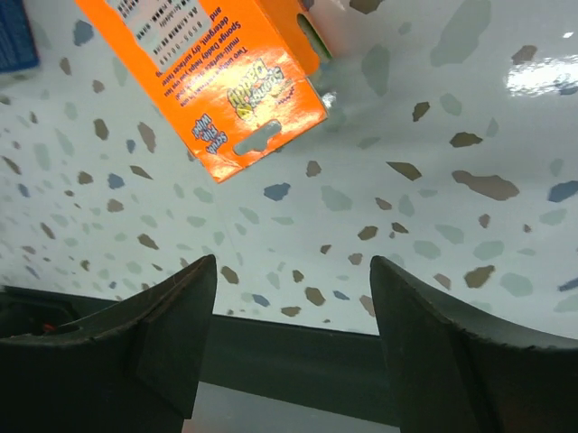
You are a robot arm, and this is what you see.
the orange pack lateral side: left
axial distance tip to the orange pack (meters): 0.05
